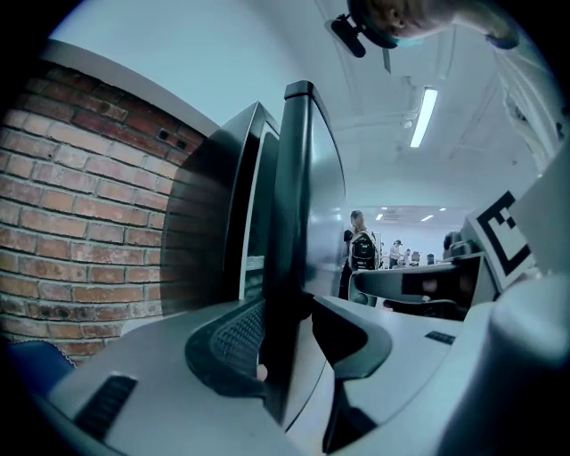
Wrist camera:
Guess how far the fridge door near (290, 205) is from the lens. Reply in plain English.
From the viewpoint of this photo, the fridge door near (290, 205) is 10 centimeters away.
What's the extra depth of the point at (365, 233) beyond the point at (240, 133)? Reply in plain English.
The depth of the point at (365, 233) exceeds that of the point at (240, 133) by 128 centimeters.
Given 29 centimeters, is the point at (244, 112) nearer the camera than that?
yes
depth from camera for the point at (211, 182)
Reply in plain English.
The camera is separated from the point at (211, 182) by 14 centimeters.
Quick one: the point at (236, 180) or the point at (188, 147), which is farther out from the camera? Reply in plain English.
Between the point at (188, 147) and the point at (236, 180), the one lying at greater depth is the point at (188, 147).
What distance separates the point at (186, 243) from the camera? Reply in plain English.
The depth at the point at (186, 243) is 16 centimeters.
